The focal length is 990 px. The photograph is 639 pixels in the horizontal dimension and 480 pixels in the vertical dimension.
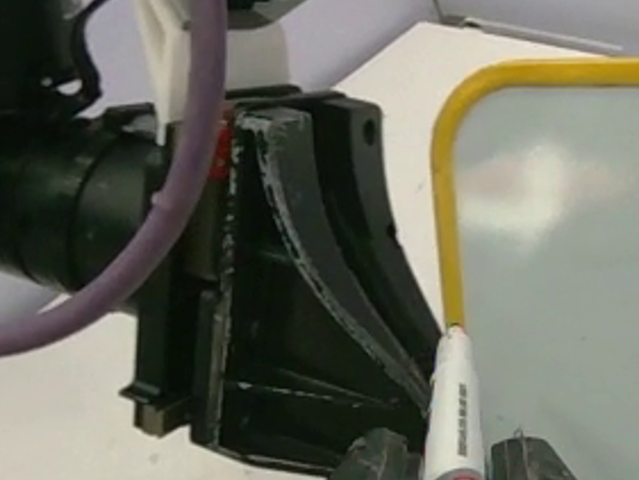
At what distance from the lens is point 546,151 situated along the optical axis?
0.24m

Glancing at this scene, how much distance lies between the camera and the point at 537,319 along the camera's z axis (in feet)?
0.84

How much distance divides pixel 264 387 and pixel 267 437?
0.052 feet

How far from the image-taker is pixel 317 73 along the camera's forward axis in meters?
0.90

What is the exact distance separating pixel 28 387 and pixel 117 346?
6.6 centimetres

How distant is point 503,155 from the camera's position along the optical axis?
0.25 metres

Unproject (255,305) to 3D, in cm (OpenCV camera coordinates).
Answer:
(-1.7, 1.9, 28.2)

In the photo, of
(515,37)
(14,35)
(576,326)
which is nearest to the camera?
(576,326)

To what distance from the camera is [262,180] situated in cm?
26.9

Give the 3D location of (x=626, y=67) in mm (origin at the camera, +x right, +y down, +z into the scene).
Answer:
(68, -38, 214)

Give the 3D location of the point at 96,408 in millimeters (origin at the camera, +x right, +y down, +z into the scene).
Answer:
(-143, 111, 669)

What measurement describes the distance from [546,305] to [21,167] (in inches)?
6.26

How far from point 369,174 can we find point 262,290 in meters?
0.05

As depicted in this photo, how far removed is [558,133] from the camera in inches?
9.44

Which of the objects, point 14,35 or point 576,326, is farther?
point 14,35

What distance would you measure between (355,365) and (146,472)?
1.172 feet

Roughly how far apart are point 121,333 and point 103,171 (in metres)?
0.44

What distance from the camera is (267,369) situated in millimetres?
286

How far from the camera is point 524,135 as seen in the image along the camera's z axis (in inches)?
9.67

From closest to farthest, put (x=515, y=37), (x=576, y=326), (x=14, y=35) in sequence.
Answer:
1. (x=576, y=326)
2. (x=14, y=35)
3. (x=515, y=37)

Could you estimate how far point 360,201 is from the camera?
29.4 cm

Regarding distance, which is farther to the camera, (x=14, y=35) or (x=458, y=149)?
(x=14, y=35)

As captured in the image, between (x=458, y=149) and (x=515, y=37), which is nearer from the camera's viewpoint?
(x=458, y=149)
